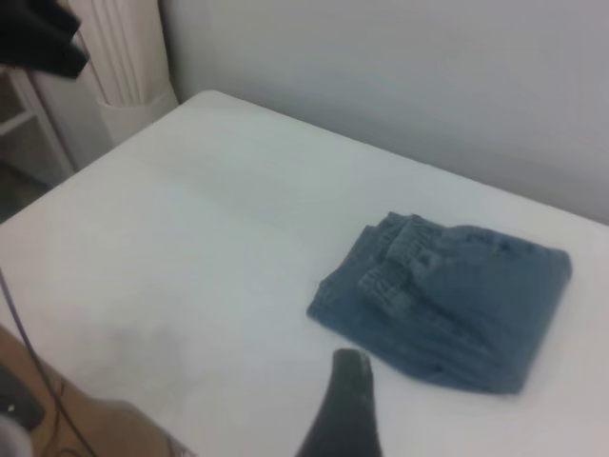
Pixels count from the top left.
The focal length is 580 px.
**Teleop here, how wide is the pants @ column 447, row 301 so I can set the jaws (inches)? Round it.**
10 in

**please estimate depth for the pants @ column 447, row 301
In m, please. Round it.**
0.68 m

